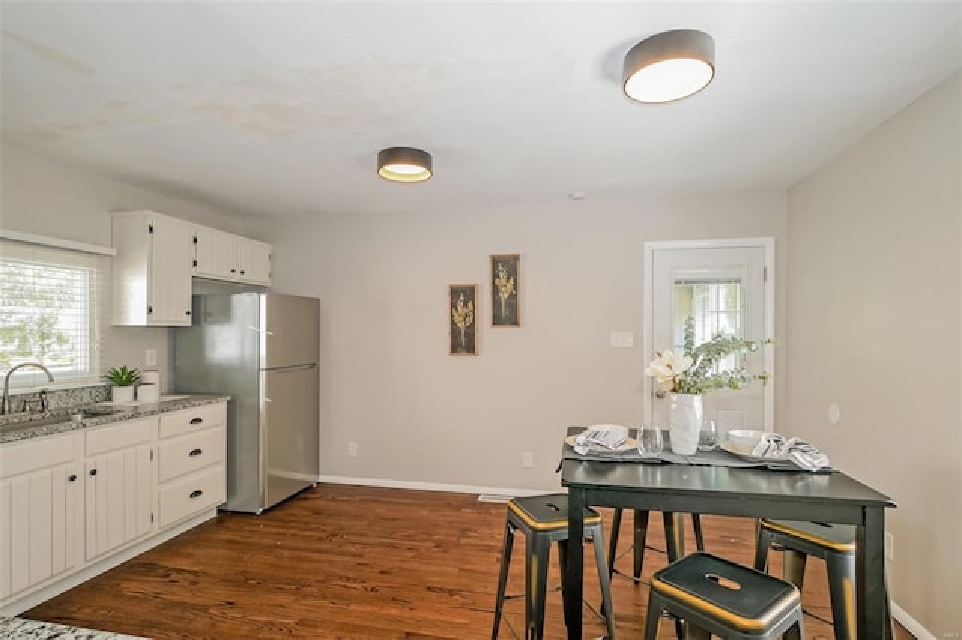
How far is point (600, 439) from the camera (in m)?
2.127
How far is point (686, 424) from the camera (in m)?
2.002
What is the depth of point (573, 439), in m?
2.070
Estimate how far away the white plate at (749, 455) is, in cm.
195.7
